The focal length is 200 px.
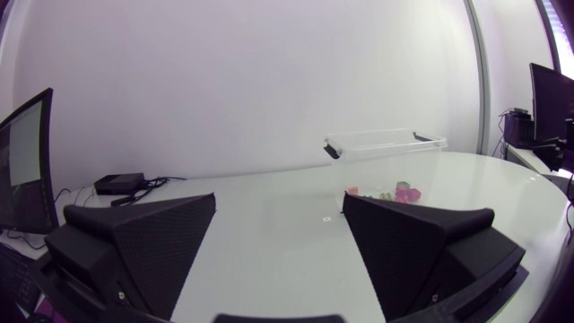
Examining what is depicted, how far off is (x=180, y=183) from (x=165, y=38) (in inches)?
23.67

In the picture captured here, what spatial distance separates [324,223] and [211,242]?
25.4 centimetres

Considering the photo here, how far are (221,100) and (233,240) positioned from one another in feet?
1.709

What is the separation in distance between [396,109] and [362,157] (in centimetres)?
62.1

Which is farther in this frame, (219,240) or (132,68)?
(132,68)

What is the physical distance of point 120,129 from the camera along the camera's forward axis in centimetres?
71.2

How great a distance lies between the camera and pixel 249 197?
0.595 m

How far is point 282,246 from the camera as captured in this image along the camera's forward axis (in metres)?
0.368

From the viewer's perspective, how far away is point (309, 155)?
32.10 inches

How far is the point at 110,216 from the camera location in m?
0.043

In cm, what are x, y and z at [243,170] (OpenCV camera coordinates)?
(-14.1, 9.5, 80.4)

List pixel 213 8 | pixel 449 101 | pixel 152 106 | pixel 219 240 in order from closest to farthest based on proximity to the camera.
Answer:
pixel 219 240
pixel 213 8
pixel 152 106
pixel 449 101

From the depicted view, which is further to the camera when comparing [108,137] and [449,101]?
[449,101]

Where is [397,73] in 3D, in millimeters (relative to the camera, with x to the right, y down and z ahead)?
(543, -334, 770)

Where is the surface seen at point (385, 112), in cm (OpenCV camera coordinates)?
(47.2, -14.9, 80.5)

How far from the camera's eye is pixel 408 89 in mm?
791

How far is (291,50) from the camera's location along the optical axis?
2.352ft

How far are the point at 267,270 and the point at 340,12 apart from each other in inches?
35.90

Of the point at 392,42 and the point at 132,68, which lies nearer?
the point at 132,68

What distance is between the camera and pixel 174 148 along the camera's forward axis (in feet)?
2.488

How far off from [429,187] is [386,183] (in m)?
0.143

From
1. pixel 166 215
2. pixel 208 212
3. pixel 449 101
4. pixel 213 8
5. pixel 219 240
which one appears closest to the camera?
pixel 166 215

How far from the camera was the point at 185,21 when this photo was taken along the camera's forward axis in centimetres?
64.4
